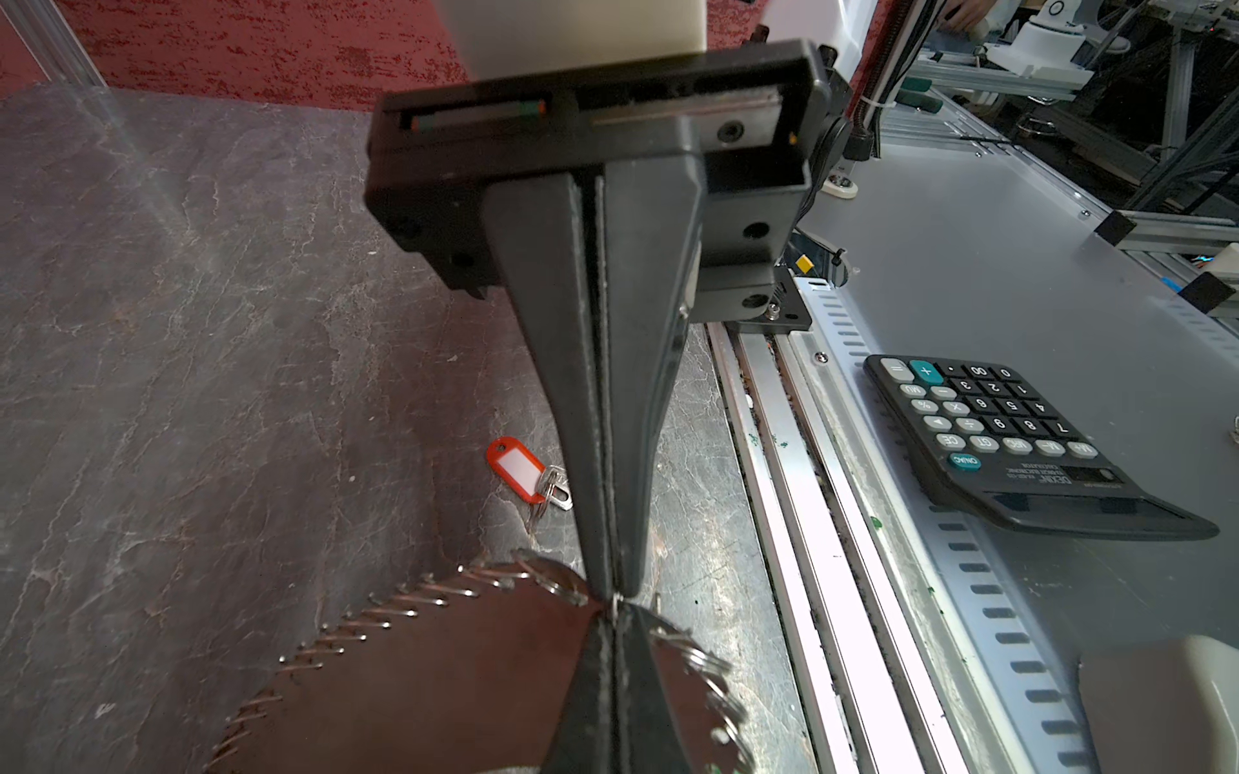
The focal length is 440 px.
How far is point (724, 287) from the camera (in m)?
0.129
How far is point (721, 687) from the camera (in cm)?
9.7
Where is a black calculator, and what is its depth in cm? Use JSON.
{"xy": [1004, 460], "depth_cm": 25.3}
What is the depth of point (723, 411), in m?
0.294
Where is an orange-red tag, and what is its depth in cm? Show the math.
Location: (510, 458)
Opposite edges: (493, 441), (537, 486)
Size in the image = √((537 − 493)² + (486 − 441)²) = 63 px
Physical size ≈ 3.8 cm
Depth = focal length × physical size / size in the image = 440 × 3.8 / 63 = 26.5 cm
